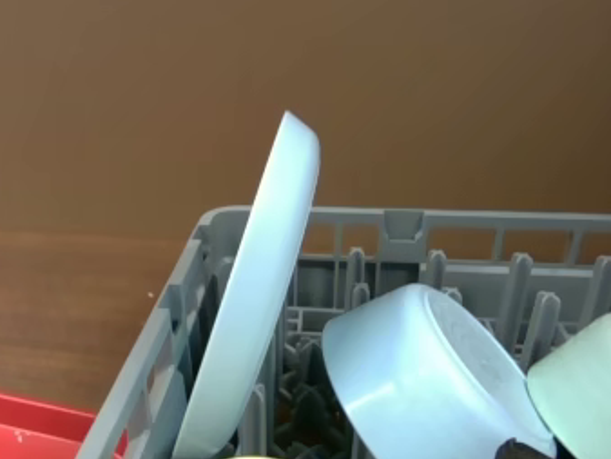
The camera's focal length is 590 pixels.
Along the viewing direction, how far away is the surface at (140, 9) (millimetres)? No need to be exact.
about 564mm
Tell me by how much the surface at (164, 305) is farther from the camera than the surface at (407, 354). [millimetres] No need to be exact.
about 60mm
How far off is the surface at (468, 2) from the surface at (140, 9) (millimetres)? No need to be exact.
about 301mm
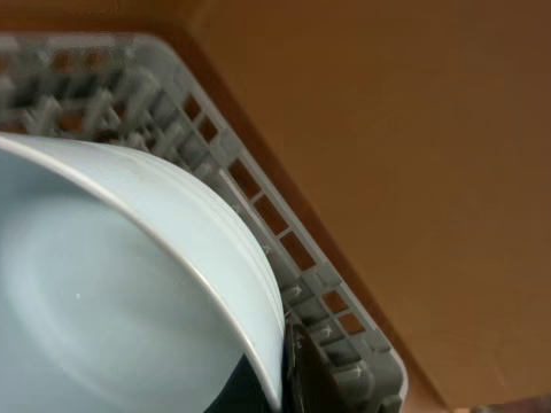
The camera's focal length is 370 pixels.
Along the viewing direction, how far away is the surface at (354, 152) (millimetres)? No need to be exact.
about 532mm
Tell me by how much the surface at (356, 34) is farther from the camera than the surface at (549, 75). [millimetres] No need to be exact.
about 87mm
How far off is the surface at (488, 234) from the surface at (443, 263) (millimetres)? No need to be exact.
about 72mm
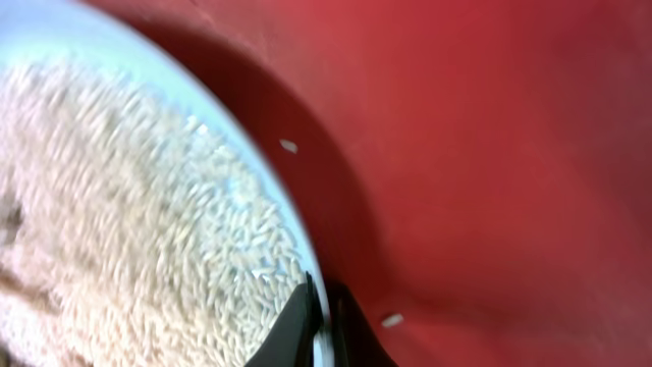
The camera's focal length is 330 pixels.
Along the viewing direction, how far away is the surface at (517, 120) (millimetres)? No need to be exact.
about 75mm
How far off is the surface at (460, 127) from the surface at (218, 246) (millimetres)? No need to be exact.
about 79mm
